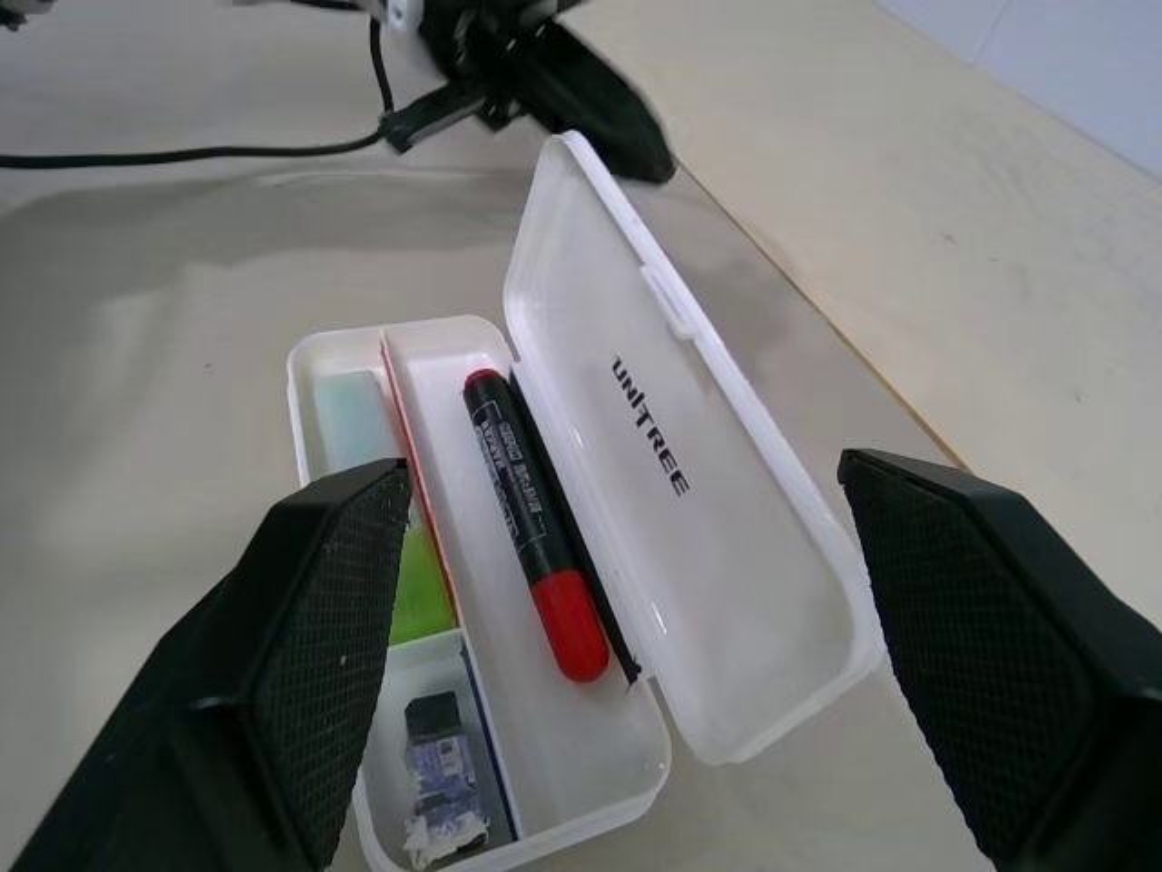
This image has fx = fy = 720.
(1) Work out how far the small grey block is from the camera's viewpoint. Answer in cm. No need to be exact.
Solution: 19
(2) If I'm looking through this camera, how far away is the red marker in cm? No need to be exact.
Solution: 23
